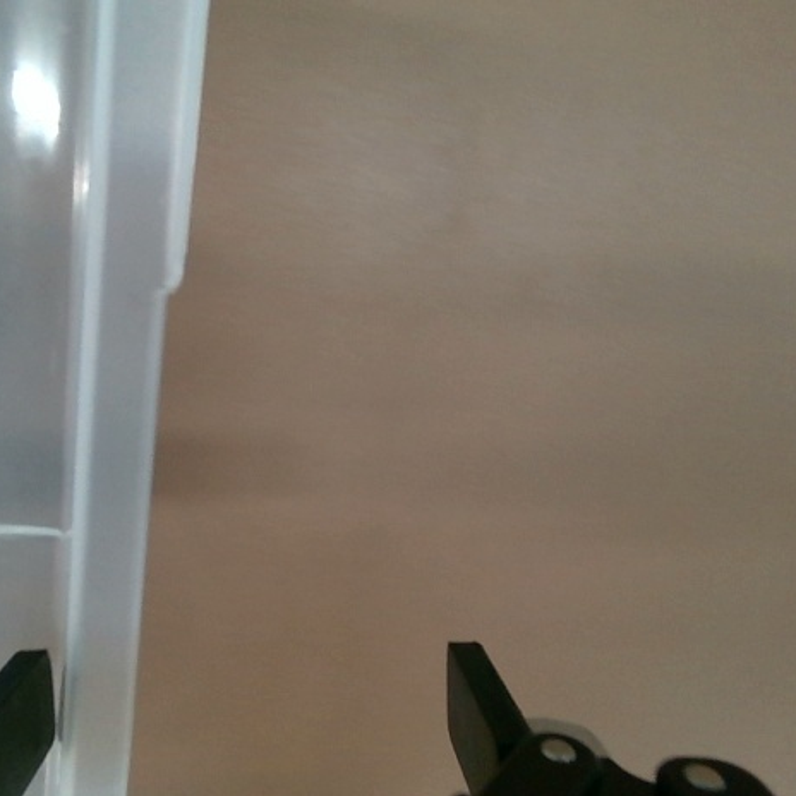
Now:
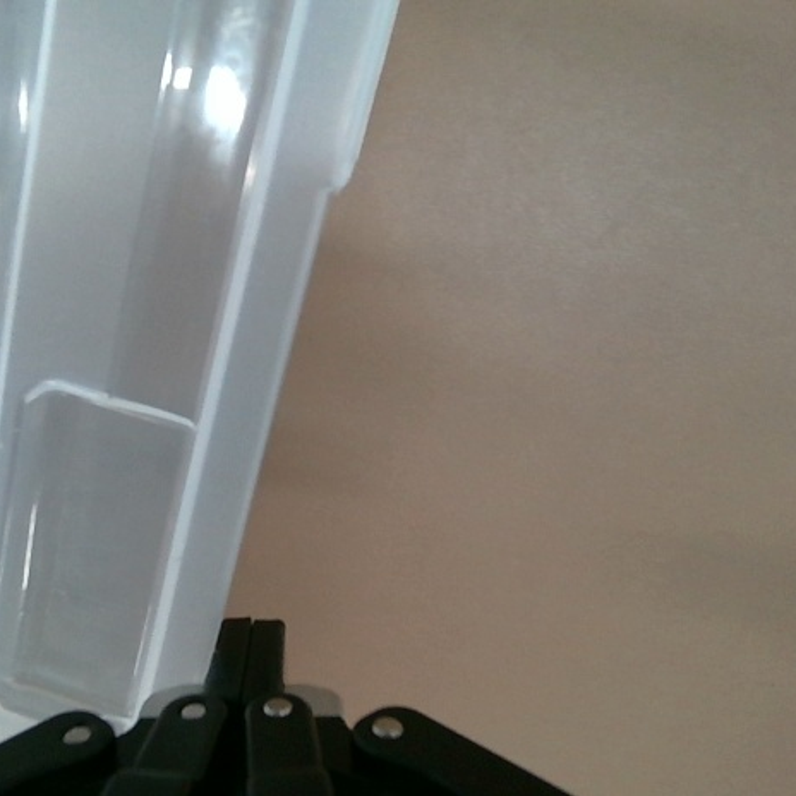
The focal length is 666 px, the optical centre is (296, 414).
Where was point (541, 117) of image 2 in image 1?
[681, 191]
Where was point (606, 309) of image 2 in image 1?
[736, 343]
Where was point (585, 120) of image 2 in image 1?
[716, 190]
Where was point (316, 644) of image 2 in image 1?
[510, 681]
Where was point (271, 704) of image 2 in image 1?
on the gripper
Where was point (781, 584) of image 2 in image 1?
out of view
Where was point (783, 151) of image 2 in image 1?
out of view
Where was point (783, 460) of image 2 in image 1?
out of view
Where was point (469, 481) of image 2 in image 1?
[633, 507]
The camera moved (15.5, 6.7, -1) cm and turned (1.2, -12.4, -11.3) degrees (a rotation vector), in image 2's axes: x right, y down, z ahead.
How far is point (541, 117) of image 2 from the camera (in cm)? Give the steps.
Same point in image 1: (681, 191)
Lens distortion: small
Without the rotation = (681, 191) rotated by (-1.2, 12.4, 11.3) degrees = (945, 277)
Shift in x = 945 − 541 = 404 px
Pixels from centre = 945 − 296 = 649 px
Depth = (focal length × move right − pixels from centre × move ahead) / shift = (666 × 15.5 − 649 × (-1)) / 404 = (10323 − (-649)) / 404 = 10972 / 404 = 27.2 cm
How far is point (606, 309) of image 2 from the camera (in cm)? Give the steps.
Same point in image 1: (736, 343)
Lens distortion: small
Without the rotation = (736, 343) rotated by (-1.2, 12.4, 11.3) degrees = (986, 465)
Shift in x = 986 − 606 = 380 px
Pixels from centre = 986 − 296 = 690 px
Depth = (focal length × move right − pixels from centre × move ahead) / shift = (666 × 15.5 − 690 × (-1)) / 380 = (10323 − (-690)) / 380 = 11013 / 380 = 29.0 cm
